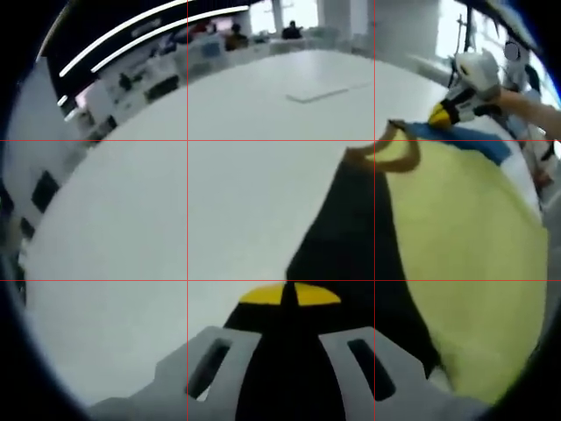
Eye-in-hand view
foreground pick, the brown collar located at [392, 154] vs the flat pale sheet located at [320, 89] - the brown collar
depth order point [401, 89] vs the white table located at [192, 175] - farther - point [401, 89]
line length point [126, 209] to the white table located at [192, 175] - 4.6 inches
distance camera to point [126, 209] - 7.5 inches
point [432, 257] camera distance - 4.6 inches
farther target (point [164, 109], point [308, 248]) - point [164, 109]
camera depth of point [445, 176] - 6.6 inches
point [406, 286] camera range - 4.2 inches
